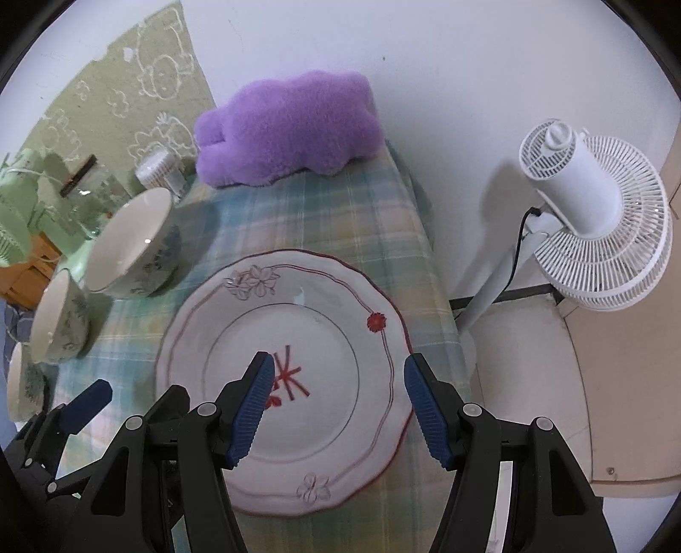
**Question:** Tell me how far into the scene the spot at (131, 304) sits, measured from the camera. [centimetres]
**Answer:** Approx. 23.0 cm.

**Question:** If I'm looking through this camera, how far away is the spot at (473, 193)? [centimetres]
**Answer:** Approx. 43.8 cm.

**Question:** Estimate how far the spot at (440, 186) lies from the red-patterned plate at pixel (298, 374) in the physical scene. [centimetres]
**Answer:** Approx. 41.6 cm.

**Question:** Which is more close to camera, the spot at (508, 234) or the red-patterned plate at pixel (298, 374)?
**Answer:** The red-patterned plate at pixel (298, 374).

